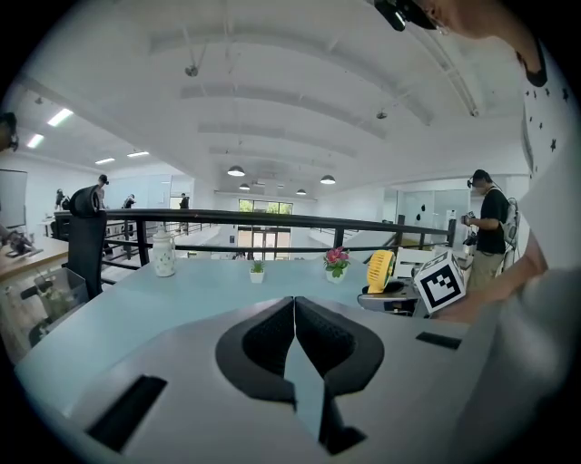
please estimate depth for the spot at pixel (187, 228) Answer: 436 cm.
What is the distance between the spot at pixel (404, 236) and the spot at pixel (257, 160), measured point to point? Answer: 637 cm.
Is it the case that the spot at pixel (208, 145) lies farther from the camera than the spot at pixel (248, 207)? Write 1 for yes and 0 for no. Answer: 0
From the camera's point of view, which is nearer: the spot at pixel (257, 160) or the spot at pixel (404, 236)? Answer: The spot at pixel (404, 236).
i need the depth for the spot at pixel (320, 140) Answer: 403 cm.
